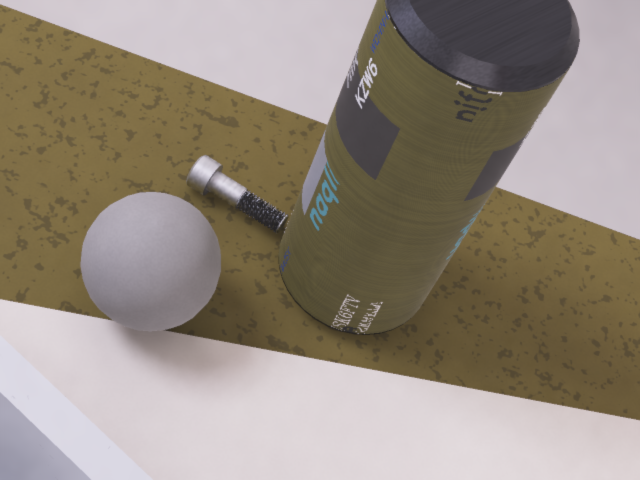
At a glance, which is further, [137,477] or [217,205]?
[217,205]

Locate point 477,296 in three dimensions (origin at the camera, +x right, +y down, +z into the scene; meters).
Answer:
(0.056, 0.020, 0.416)

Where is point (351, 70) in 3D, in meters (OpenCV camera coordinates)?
(0.009, -0.047, 0.325)

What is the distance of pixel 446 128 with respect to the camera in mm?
303

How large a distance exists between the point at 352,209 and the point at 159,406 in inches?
3.38

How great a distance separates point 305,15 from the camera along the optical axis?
4.612ft

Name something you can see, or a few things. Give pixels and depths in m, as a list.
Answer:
- ball (150, 261): 0.342 m
- can (418, 150): 0.312 m

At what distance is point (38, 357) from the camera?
36.0 cm

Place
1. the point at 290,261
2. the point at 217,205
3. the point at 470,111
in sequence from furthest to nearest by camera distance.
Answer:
the point at 217,205 → the point at 290,261 → the point at 470,111

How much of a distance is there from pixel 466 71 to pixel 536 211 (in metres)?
0.166

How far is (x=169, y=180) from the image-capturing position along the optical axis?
0.411m

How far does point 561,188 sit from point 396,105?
1080 mm

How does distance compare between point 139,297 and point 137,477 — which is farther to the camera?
point 139,297

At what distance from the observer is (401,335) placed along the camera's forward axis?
1.310 feet

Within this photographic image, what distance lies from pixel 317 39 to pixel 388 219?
3.532 ft

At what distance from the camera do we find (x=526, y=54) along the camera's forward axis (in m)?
0.292

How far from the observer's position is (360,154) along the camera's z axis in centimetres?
32.6

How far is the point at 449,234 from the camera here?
34.7cm
